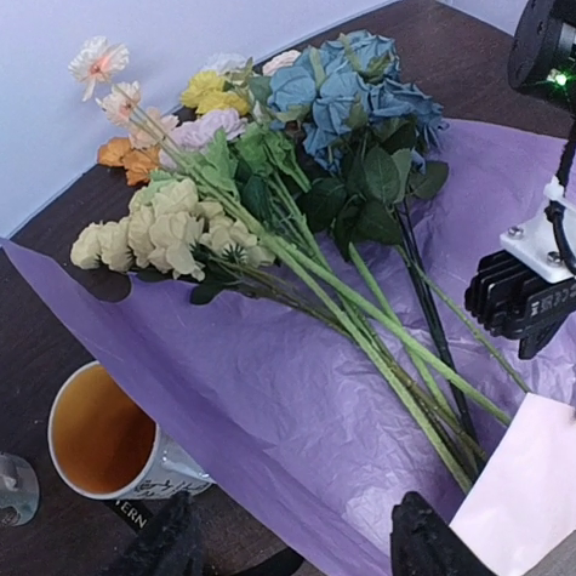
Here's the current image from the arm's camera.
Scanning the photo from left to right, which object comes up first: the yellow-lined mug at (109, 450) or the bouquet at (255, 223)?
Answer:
The yellow-lined mug.
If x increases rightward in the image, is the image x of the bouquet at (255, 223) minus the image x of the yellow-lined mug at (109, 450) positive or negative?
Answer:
Positive.
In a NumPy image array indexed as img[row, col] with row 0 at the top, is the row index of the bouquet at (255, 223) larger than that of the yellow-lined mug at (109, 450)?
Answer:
No.
